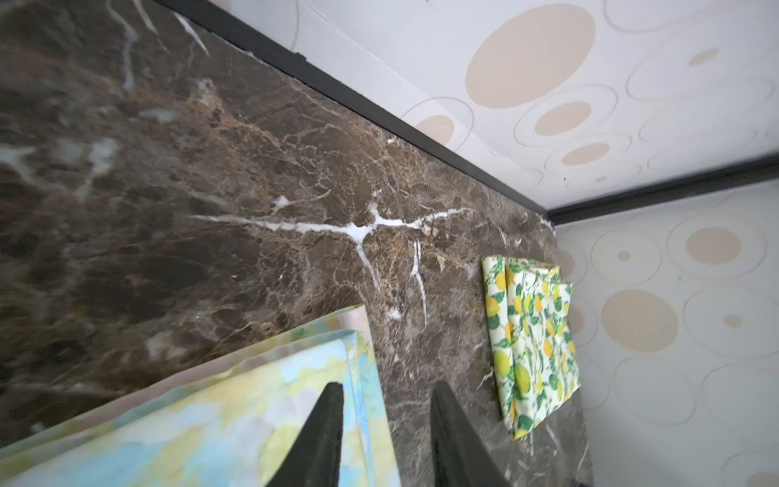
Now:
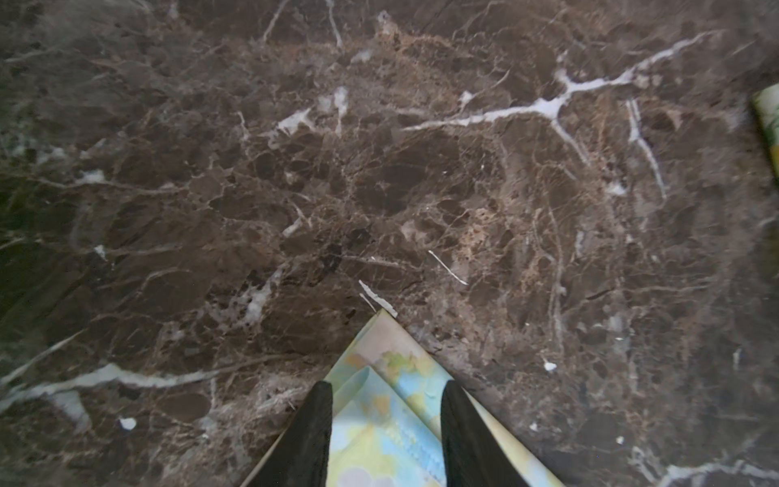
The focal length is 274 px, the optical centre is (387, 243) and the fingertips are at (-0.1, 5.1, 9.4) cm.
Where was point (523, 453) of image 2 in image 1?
out of view
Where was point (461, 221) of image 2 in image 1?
[239, 335]
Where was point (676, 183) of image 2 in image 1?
[434, 313]
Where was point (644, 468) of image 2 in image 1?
out of view
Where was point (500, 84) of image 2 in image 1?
[320, 200]
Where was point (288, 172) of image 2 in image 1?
out of view
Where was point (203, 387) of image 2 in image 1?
out of view
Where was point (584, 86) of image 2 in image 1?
[388, 222]
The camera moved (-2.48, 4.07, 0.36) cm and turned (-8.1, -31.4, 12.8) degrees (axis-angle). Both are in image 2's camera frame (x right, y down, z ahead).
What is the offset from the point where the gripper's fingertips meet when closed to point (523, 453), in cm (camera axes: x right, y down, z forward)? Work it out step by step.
Same point in image 1: out of view, so can't triangulate
Depth ≈ 14.0 cm
Right of the camera ≈ 7.0 cm
Down from the camera ≈ 10.0 cm
Offset = (right, down, depth) − fingertips = (7.0, 10.0, 14.0) − (-0.1, 5.1, 9.4) = (7.1, 4.9, 4.6) cm
Would closing now pinch that exact spot? no
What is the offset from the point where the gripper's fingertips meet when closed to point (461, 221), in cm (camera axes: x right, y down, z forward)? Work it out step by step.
Same point in image 1: (239, 335)
Lens distortion: small, but non-square pixels can throw off triangulation
Depth ≈ 15.8 cm
Right of the camera = (x − centre x) × depth ÷ focal length = (461 − 387) × 15.8 ÷ 274 = 4.3 cm
Down from the camera = (y − centre y) × depth ÷ focal length = (221 − 243) × 15.8 ÷ 274 = -1.3 cm
Offset = (right, down, depth) − fingertips = (4.3, -1.3, 15.8) − (-0.1, 5.1, 9.4) = (4.4, -6.4, 6.4) cm
Would closing now pinch that exact spot? no
